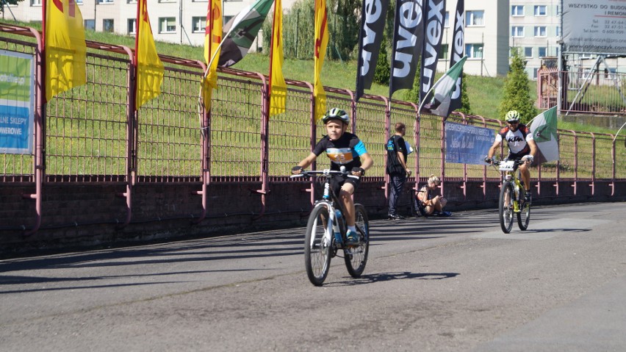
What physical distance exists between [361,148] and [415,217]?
11458 millimetres

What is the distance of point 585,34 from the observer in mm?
47000

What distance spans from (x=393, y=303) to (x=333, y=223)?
137 cm

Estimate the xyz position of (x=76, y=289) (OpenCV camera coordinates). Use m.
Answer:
(-2.10, 1.01, 7.95)

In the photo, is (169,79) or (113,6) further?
(113,6)

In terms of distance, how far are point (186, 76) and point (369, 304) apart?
7238 millimetres

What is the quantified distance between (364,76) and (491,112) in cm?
3672

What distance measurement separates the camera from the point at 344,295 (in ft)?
25.1

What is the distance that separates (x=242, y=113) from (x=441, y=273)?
6.39m

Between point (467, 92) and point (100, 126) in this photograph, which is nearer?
point (100, 126)

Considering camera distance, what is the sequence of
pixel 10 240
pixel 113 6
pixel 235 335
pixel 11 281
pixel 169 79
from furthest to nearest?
pixel 113 6 → pixel 169 79 → pixel 10 240 → pixel 11 281 → pixel 235 335

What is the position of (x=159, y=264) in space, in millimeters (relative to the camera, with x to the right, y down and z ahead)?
(-1705, 977, 9891)

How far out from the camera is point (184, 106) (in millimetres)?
13328

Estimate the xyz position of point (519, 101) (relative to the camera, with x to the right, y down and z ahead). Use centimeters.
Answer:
(1023, -368, 4434)

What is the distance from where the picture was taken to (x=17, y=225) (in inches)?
414

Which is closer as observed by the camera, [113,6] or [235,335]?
[235,335]

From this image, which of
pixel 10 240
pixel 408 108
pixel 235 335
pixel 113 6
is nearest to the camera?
pixel 235 335

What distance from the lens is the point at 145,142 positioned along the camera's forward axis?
1280 centimetres

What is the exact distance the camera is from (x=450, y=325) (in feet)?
20.5

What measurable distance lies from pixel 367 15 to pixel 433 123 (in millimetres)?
4538

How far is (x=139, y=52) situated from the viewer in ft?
41.0

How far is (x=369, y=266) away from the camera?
9797mm

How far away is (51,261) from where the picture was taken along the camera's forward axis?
32.9 ft
